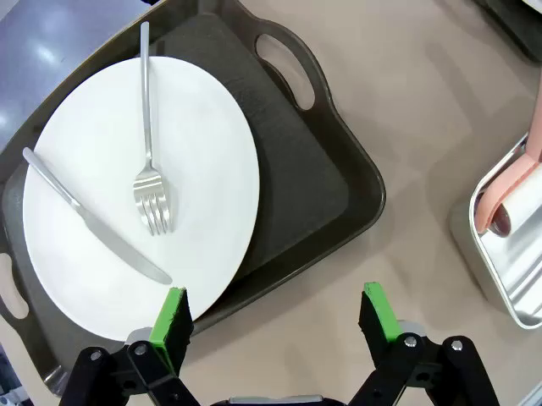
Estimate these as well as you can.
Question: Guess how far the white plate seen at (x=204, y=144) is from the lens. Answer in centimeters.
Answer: ~23.7 centimeters

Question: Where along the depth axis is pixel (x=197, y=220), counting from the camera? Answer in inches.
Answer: ~9.3 inches

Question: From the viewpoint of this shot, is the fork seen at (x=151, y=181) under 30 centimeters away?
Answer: yes

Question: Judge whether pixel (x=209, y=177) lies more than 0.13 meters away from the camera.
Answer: yes

